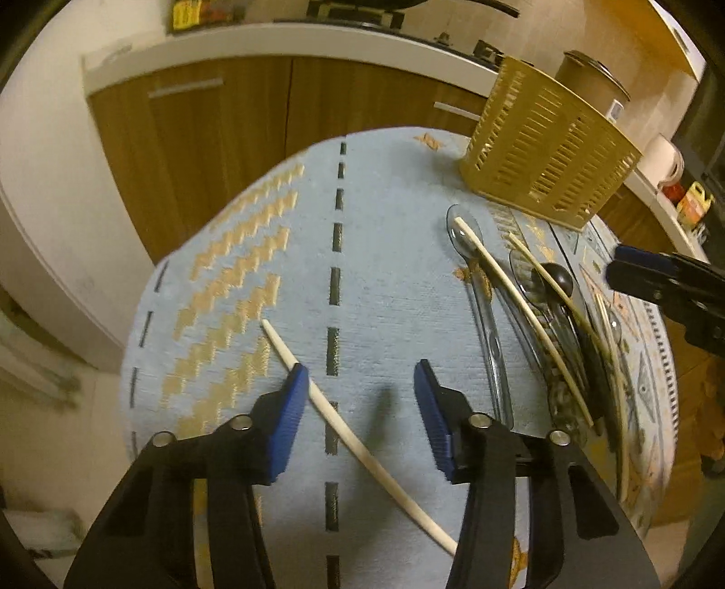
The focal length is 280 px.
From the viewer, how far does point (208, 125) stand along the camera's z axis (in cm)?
34.6

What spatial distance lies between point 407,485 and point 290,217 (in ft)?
0.59

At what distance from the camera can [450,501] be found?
11.0cm

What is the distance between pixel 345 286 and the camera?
165mm

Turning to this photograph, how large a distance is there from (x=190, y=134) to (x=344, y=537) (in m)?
0.55

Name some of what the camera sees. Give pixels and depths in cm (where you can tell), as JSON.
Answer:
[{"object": "dark spoon", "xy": [560, 277], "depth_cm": 19.0}, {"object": "single chopstick", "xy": [350, 437], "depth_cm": 12.1}, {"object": "yellow slotted caddy", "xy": [548, 150], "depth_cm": 18.4}, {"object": "clear spoon", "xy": [476, 272]}]

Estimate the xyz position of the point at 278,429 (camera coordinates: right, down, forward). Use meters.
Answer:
(-0.025, 0.039, 0.075)

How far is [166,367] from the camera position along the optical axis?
0.405 ft

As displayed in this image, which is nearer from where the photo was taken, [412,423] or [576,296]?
[412,423]

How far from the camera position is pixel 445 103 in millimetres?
355

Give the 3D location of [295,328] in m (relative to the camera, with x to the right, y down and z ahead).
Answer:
(-0.036, 0.015, 0.146)

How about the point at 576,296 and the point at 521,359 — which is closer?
the point at 521,359

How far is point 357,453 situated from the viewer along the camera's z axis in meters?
0.12

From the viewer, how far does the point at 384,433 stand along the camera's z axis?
12.6cm

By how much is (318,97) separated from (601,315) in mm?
467

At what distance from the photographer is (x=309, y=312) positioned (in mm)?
152

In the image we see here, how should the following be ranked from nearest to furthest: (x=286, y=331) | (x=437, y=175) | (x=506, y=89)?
(x=286, y=331)
(x=506, y=89)
(x=437, y=175)

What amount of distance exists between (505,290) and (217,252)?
7.93 inches
